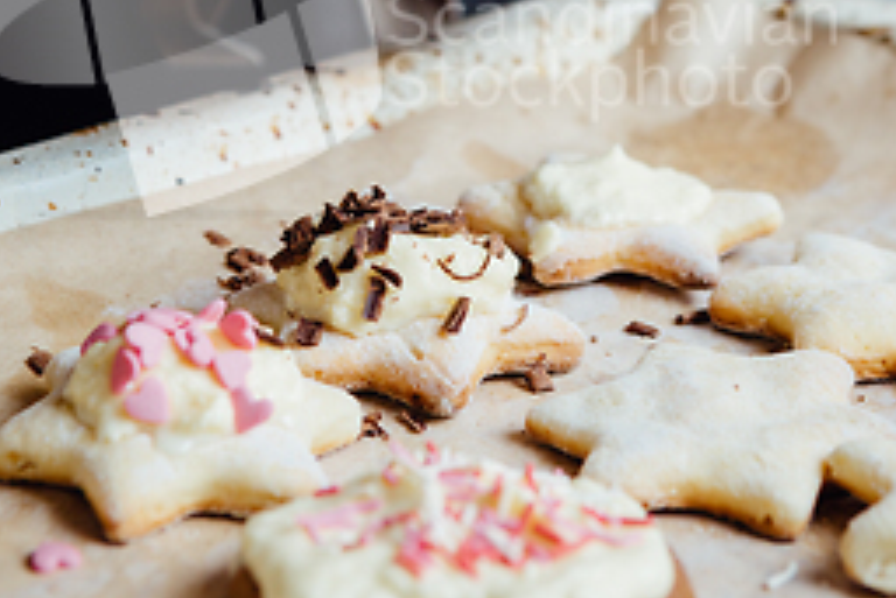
estimated depth of the round cookie located at (460, 592) (centimetres) ... 29.6
the star-shaped cookie located at (176, 421) range from camera (centimetres) ... 33.8
